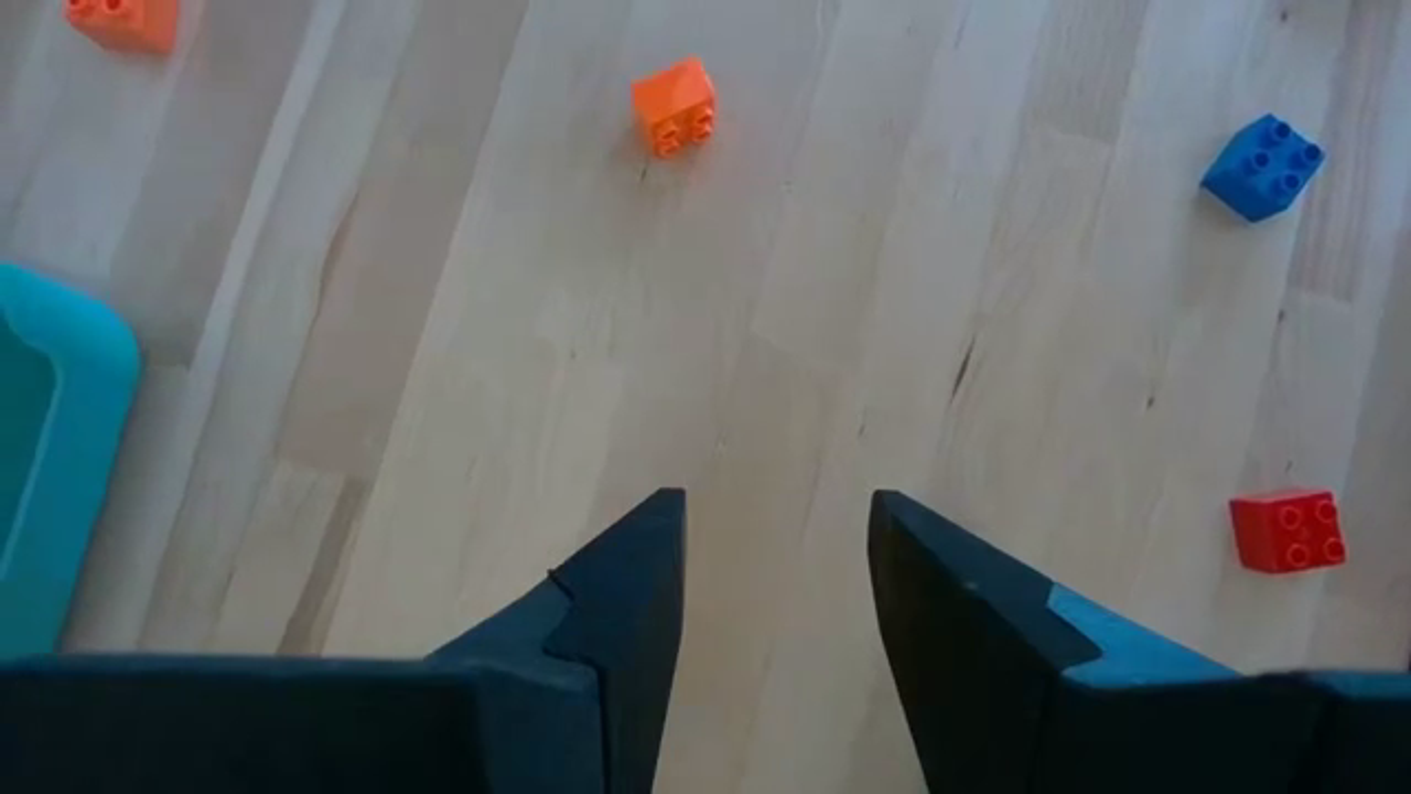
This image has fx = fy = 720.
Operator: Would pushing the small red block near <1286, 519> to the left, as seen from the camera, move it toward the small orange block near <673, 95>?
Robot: Yes
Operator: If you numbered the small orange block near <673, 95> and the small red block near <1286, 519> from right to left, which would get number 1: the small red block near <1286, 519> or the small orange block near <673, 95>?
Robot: The small red block
